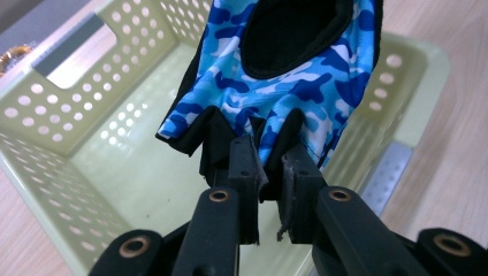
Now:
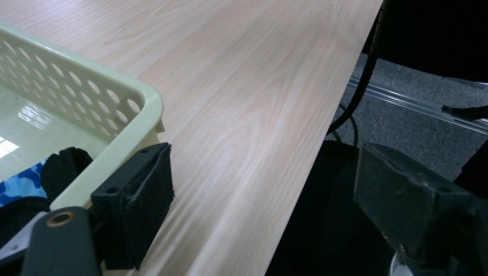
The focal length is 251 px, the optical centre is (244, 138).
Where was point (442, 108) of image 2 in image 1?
out of view
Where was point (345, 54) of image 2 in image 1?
out of view
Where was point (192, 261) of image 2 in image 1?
[424, 193]
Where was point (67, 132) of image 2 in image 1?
hidden
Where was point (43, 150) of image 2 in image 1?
hidden
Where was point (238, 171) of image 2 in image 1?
[449, 118]
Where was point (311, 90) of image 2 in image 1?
out of view
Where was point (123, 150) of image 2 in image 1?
[431, 96]
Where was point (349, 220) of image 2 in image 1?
out of view
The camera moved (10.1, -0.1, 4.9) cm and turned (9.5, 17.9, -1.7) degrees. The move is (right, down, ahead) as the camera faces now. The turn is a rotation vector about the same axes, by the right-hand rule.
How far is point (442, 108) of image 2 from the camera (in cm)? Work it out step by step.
Match in image 1: out of view, so can't triangulate
Estimated depth ≈ 126.7 cm
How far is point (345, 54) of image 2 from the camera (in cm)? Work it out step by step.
Match in image 1: out of view, so can't triangulate
Estimated depth ≈ 29.4 cm
